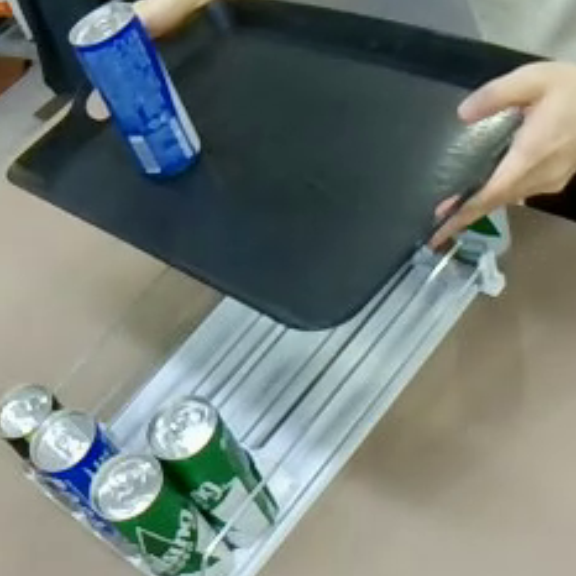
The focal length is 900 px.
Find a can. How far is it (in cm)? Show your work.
Position in the image: (117, 53)
Endpoints: (110, 105), (168, 76)
Size in the image = √((168 − 110)² + (105 − 76)²) = 65 px
True size ≈ 4.8 cm
Depth = focal length × true size / size in the image = 900 × 4.8 / 65 = 66.5 cm
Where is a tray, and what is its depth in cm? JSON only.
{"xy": [337, 144], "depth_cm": 65.9}
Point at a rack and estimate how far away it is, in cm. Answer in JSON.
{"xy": [297, 394], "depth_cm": 75.1}
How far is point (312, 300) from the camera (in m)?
0.56
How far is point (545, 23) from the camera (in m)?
0.76
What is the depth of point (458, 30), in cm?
263.5
